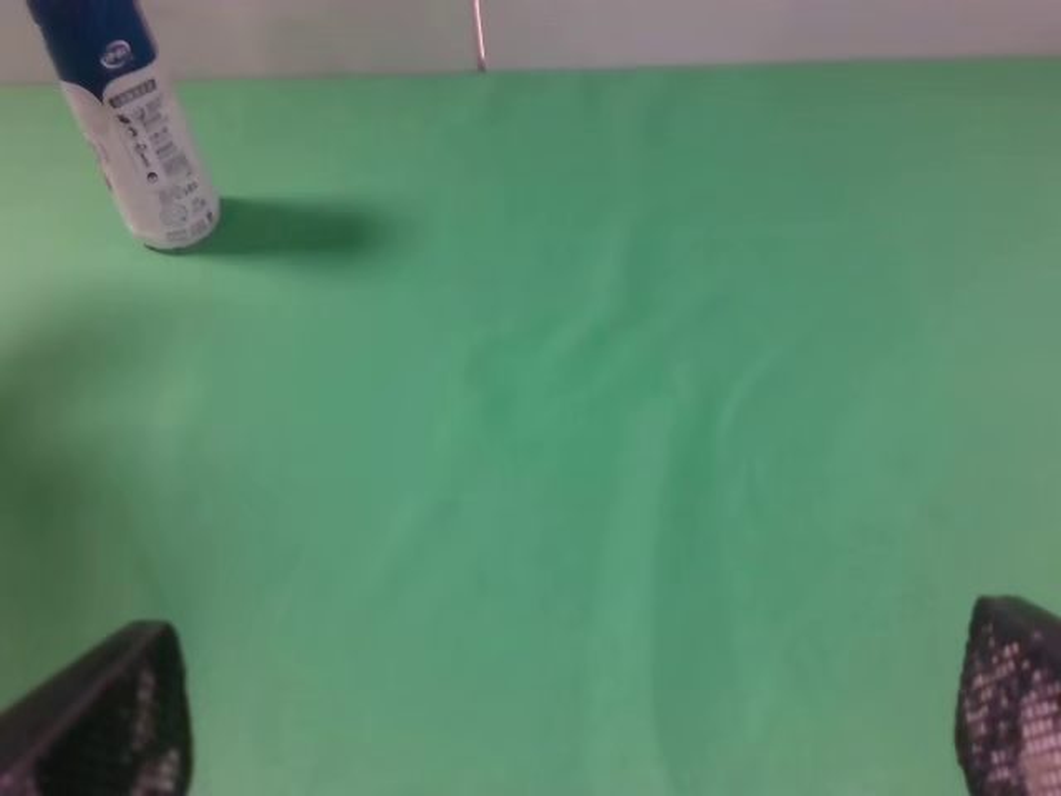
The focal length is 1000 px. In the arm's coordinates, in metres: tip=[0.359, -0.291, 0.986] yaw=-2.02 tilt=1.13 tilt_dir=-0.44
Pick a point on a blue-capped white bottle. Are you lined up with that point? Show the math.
Blue-capped white bottle: at (101, 45)
Where the gripper would land if lowered straight down: below the picture
Offset right in the picture ≈ -0.198 m
Offset up in the picture ≈ 0.371 m
Picture right, in the arm's axes = (cos(yaw), sin(yaw)) = (cos(-2.02), sin(-2.02)) = (-0.434, -0.901)
Picture up, in the arm's axes = (-sin(yaw), cos(yaw)) = (0.901, -0.434)
Move = offset right · picture right + offset up · picture up = -0.198 · (-0.434, -0.901) + 0.371 · (0.901, -0.434) = (0.420, 0.017) m
New position = tip + move = (0.359, -0.291) + (0.420, 0.017) = (0.779, -0.274) m
Distance to move = √(0.420² + 0.017²) = 0.420 m
Lined up (within 0.02 m)? 0.420 ≥ 0.02, so no
